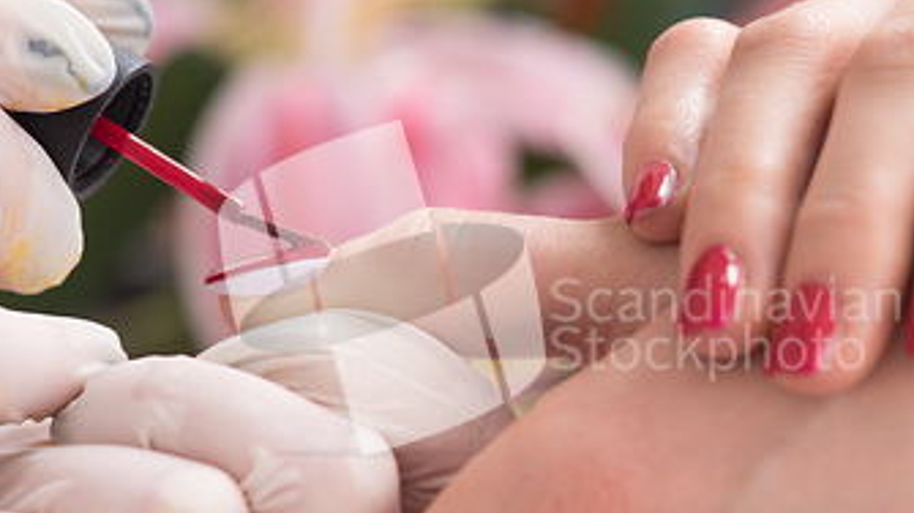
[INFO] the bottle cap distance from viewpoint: 16.4 centimetres
